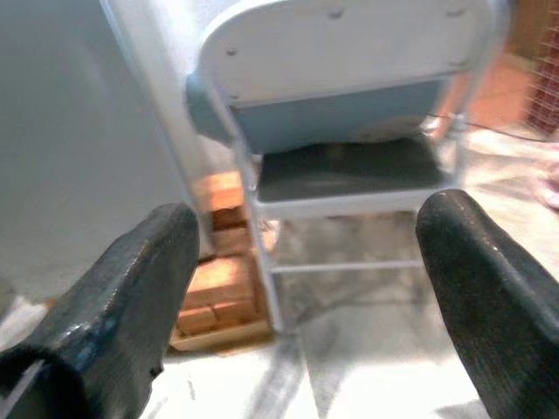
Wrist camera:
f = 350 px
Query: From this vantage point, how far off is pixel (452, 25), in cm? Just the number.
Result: 41.1
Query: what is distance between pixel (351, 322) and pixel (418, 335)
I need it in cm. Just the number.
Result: 16.0
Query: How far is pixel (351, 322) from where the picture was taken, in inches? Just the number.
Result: 34.9
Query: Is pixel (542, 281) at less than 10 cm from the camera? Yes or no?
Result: Yes
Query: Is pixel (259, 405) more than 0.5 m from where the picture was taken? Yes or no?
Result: Yes
